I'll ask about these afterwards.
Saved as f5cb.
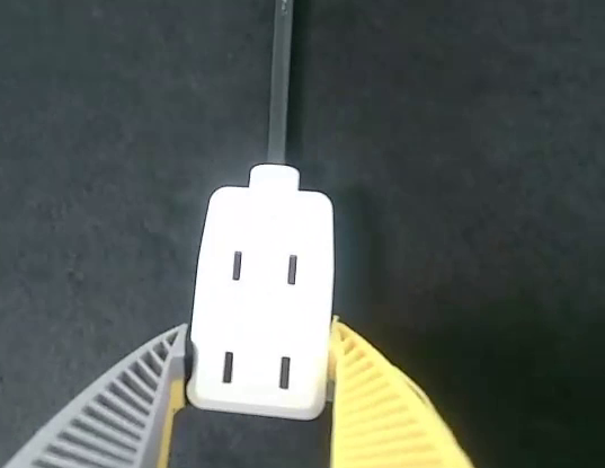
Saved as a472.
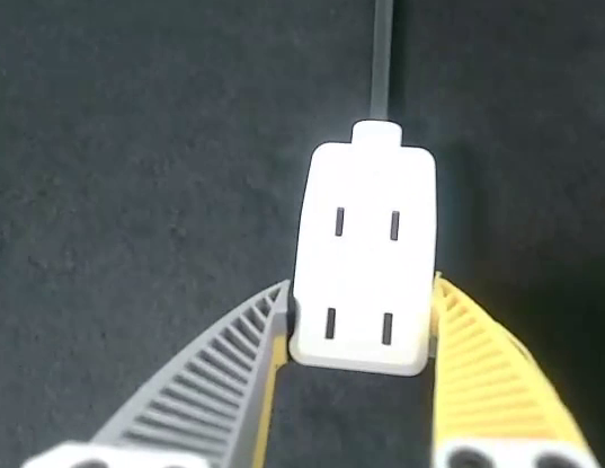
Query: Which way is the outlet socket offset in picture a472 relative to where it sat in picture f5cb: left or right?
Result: Right
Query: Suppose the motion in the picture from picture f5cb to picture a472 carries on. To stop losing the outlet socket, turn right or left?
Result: Right
